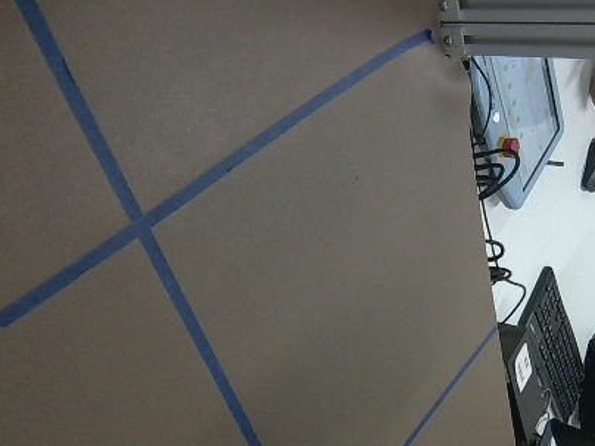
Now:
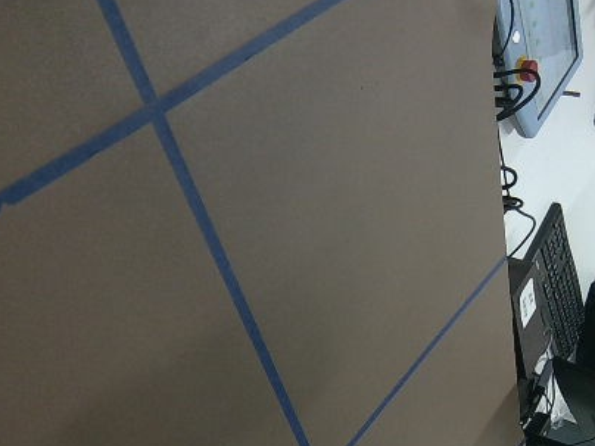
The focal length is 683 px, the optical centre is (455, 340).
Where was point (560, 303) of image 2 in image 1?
[558, 364]
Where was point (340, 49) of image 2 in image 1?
[320, 152]
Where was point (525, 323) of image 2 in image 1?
[521, 386]
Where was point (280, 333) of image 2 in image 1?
[270, 422]
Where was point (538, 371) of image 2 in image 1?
[539, 432]
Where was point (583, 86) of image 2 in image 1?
[567, 155]
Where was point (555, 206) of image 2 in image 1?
[547, 270]
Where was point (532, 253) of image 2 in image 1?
[526, 318]
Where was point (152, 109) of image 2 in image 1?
[139, 226]
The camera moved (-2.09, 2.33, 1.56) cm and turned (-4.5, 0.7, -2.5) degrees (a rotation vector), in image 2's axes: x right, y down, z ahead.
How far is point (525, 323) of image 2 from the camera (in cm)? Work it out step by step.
Match in image 1: (521, 386)
Lens distortion: small
Without the rotation = (521, 386) rotated by (4.5, -0.7, 2.5) degrees = (512, 335)
Disparity in x = 512 - 525 = -13 px
Pixels from centre = 512 - 455 = 57 px
Depth = (focal length * move right - pixels from centre * move ahead) / disparity = (683 * (-2.09) - 57 * 1.56) / (-13) = (-1427.47 - 88.92) / (-13) = -1516.39 / (-13) = 116.6 cm
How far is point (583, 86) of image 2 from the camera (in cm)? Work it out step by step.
Match in image 1: (567, 155)
Lens distortion: small
Without the rotation = (567, 155) rotated by (4.5, -0.7, 2.5) degrees = (570, 102)
Disparity in y = 102 - 86 = 16 px
Pixels from centre = 102 - 340 = -238 px
Depth = (focal length * move down - pixels from centre * move ahead) / disparity = (683 * 2.33 - (-238) * 1.56) / 16 = (1591.39 - (-371.28)) / 16 = 1962.67 / 16 = 122.7 cm
